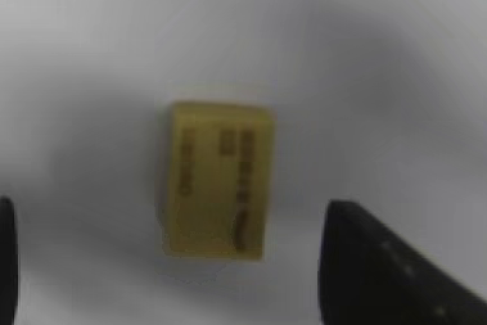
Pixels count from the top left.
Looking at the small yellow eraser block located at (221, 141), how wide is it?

22 millimeters

